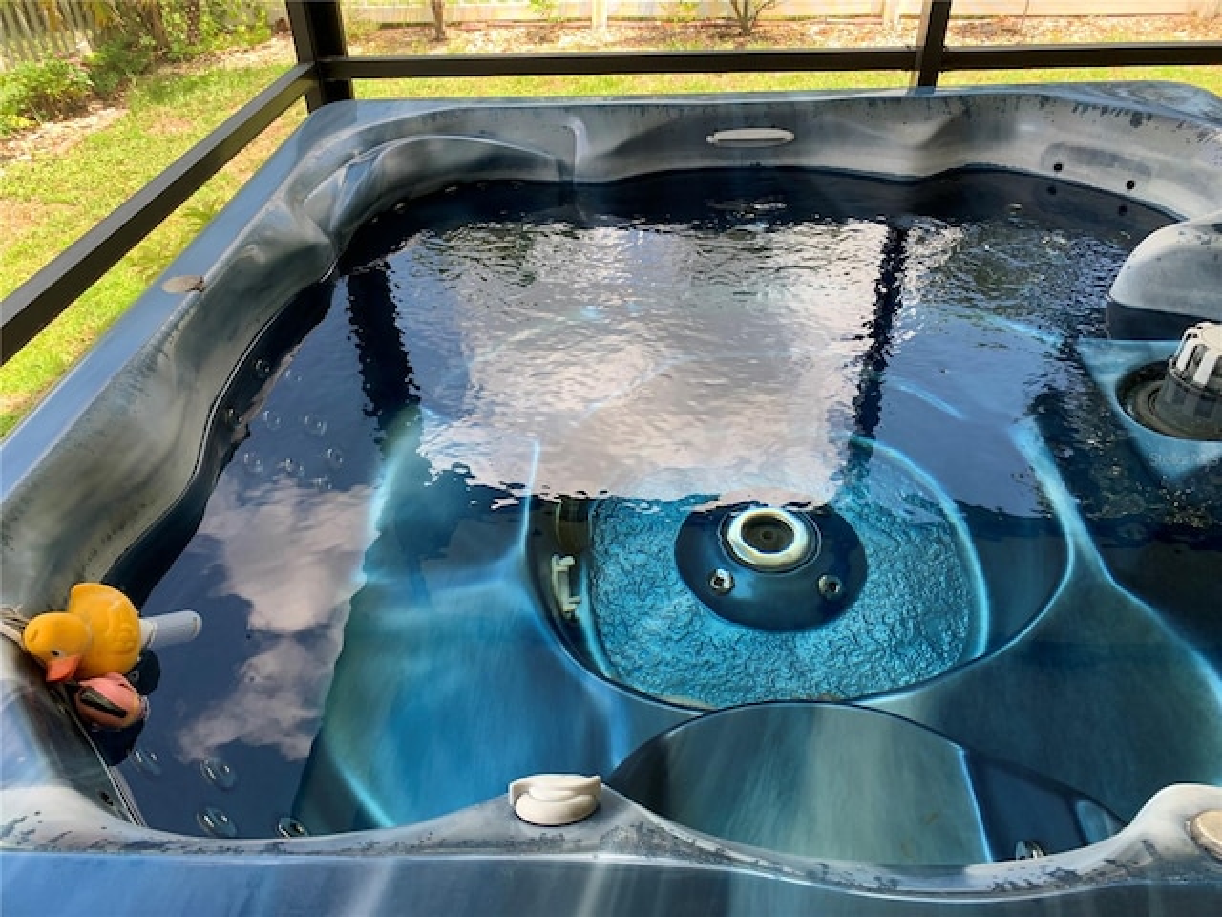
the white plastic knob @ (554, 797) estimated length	0.08 m
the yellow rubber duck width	0.10 m
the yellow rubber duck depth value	1.44 m
